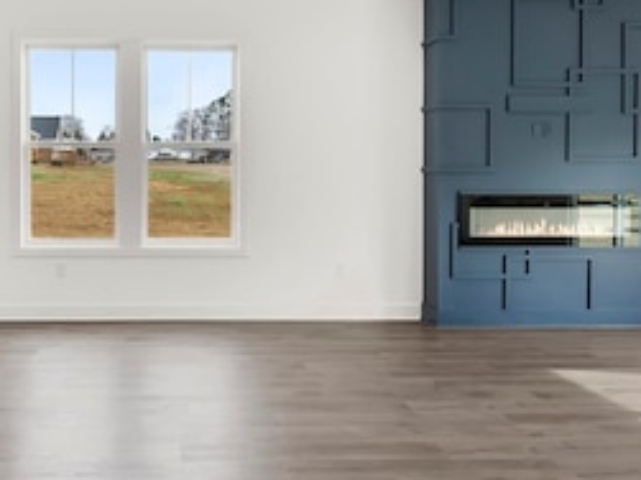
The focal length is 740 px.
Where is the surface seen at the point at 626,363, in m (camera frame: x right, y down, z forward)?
(1.84, 0.75, 5.22)

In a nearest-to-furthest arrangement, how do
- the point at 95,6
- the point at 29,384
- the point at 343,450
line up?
the point at 343,450 < the point at 29,384 < the point at 95,6

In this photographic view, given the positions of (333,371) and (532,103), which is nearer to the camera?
(333,371)

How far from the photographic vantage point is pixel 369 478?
3.05 meters

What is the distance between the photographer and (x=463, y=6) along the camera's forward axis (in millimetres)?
6065

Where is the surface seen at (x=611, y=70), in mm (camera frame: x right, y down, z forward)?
(2229, -1373, 6404)

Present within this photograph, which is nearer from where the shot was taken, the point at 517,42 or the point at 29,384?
the point at 29,384

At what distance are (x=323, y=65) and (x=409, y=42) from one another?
739 mm

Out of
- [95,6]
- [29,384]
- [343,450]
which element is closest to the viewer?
[343,450]

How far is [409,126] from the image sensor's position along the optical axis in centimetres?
635

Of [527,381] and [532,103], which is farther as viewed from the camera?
[532,103]

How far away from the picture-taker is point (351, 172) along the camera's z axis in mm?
6277

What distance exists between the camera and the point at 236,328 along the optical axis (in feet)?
19.2

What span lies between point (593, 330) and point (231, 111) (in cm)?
328

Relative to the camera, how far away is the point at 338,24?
6.16 m

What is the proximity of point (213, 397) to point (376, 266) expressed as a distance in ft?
8.74

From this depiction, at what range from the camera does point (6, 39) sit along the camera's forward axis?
18.3 feet

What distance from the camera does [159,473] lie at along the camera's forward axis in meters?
2.93

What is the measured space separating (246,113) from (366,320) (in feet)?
6.40

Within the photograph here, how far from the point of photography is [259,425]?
3.59 meters

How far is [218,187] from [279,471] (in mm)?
3444

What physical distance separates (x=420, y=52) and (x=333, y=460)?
4039 millimetres

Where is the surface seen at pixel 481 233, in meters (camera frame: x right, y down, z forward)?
(1.21, -0.07, 6.30)
